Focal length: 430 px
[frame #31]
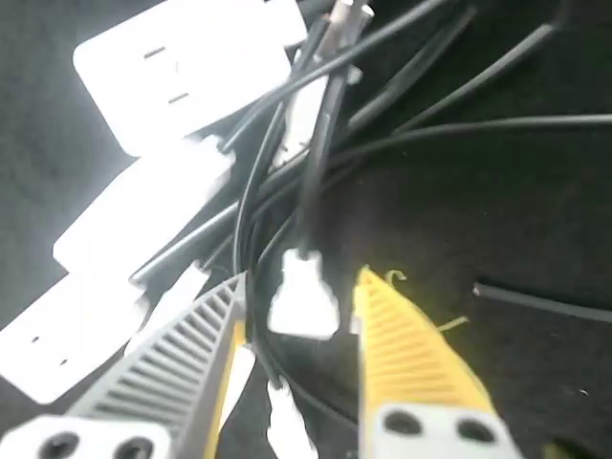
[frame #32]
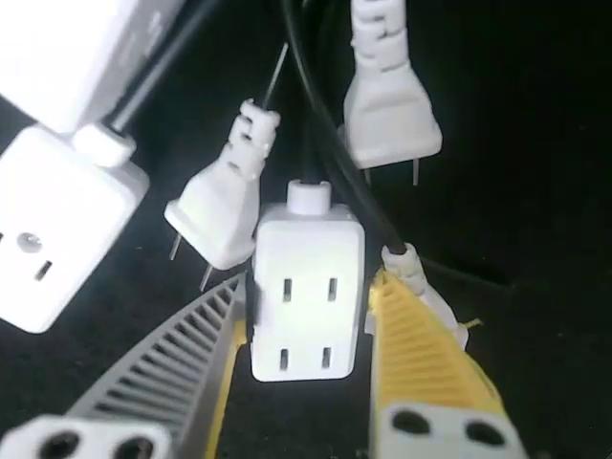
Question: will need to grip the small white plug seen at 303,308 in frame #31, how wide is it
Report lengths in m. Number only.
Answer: 0.020

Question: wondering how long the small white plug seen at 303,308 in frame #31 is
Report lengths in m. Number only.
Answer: 0.029

